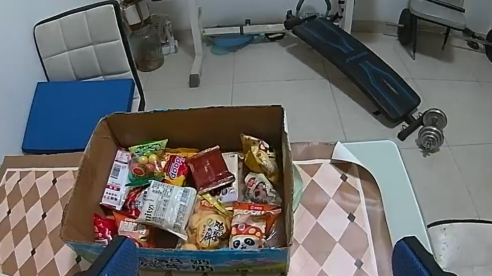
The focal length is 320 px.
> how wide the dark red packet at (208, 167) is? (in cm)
6 cm
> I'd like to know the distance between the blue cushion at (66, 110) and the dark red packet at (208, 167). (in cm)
85 cm
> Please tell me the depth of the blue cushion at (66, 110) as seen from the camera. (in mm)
1027 mm
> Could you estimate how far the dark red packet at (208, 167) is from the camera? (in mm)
532 mm
